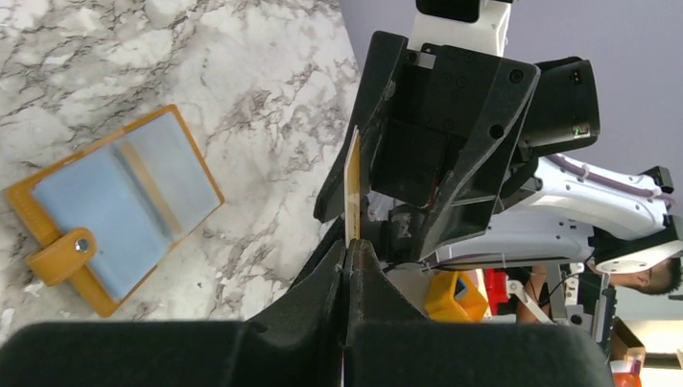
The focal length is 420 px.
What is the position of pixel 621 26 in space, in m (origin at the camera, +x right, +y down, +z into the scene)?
(0.435, -0.260, 0.614)

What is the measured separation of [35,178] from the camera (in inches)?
10.44

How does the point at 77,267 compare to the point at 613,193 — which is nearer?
the point at 77,267

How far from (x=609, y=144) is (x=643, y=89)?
0.105 metres

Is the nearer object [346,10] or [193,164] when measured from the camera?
[193,164]

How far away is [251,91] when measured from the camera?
1.590 feet

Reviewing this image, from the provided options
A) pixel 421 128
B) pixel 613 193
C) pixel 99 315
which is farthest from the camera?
pixel 613 193

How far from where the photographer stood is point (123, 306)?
31.9cm

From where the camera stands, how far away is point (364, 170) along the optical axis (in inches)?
9.38

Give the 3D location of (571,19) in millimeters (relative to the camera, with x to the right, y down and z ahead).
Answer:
(364, -275, 632)

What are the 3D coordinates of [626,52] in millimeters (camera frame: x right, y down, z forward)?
(455, -225, 628)

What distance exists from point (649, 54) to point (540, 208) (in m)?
0.422

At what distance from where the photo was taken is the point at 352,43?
30.82 inches

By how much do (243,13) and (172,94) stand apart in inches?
6.38

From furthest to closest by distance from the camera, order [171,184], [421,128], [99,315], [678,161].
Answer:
[678,161]
[171,184]
[99,315]
[421,128]

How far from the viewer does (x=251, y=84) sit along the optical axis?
1.596ft

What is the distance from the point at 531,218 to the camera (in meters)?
0.522

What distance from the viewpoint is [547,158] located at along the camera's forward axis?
15.28 inches

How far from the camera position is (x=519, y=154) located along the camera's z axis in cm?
33.4

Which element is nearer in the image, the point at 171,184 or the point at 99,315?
the point at 99,315

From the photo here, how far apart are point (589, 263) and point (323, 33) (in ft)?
1.675

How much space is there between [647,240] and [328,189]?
418mm

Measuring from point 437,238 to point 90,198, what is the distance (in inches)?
9.23
